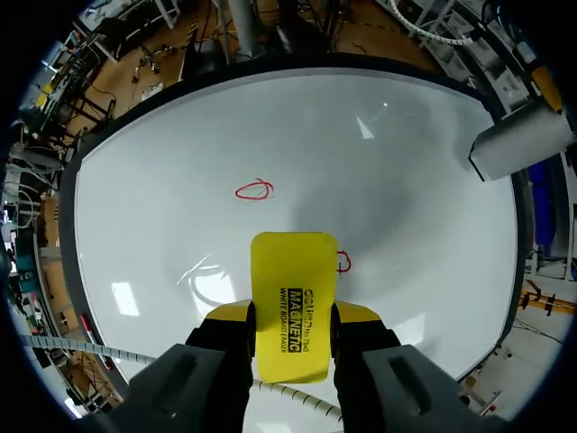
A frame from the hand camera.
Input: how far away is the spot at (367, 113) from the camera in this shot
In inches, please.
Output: Around 7.3 in
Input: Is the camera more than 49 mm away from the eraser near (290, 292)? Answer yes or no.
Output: Yes
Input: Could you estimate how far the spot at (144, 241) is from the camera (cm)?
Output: Around 17.7 cm
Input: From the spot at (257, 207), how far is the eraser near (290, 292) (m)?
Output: Around 0.104 m
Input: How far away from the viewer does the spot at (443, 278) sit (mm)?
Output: Around 179 mm
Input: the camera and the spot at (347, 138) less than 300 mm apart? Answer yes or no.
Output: Yes
